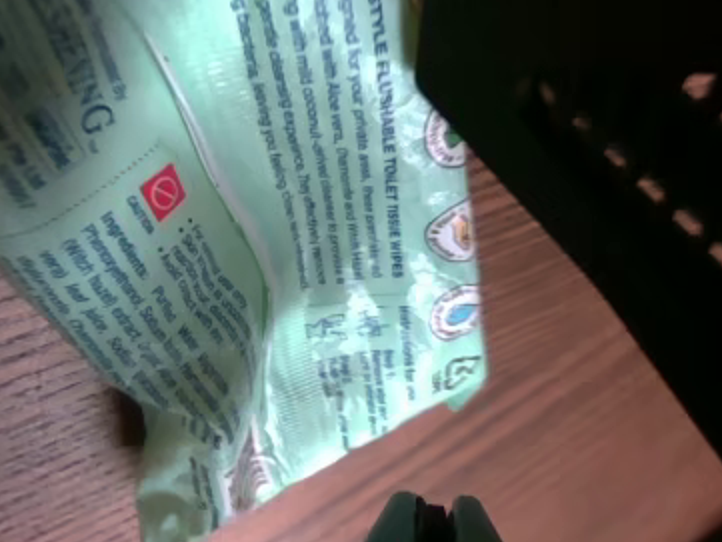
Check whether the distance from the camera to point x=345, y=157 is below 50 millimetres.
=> no
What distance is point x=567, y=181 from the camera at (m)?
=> 0.068 metres
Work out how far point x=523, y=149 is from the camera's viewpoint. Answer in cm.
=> 7.2 centimetres
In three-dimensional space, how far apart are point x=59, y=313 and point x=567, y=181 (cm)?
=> 6.2 centimetres
